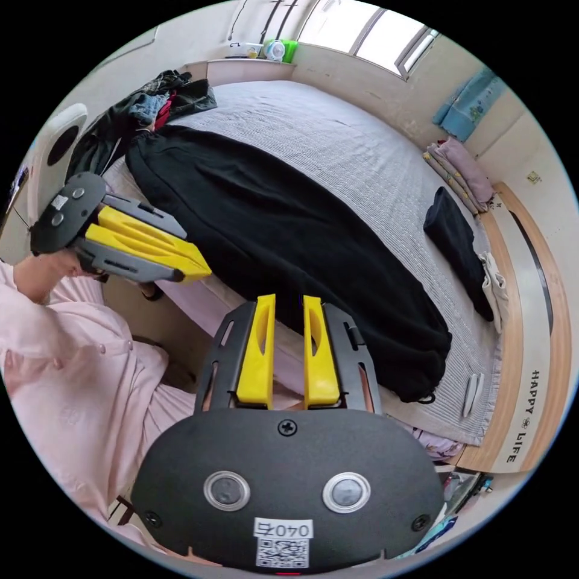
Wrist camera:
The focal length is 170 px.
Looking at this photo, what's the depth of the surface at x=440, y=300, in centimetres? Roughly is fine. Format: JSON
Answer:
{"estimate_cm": 46}
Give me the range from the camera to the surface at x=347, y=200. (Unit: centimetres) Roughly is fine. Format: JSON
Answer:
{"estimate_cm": 45}
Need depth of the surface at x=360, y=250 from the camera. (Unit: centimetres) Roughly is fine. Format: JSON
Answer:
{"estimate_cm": 34}
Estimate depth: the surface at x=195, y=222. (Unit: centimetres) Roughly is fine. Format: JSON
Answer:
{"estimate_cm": 28}
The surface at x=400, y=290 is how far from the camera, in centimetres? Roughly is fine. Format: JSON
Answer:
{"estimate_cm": 33}
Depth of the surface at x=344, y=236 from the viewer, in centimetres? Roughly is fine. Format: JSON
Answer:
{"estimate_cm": 35}
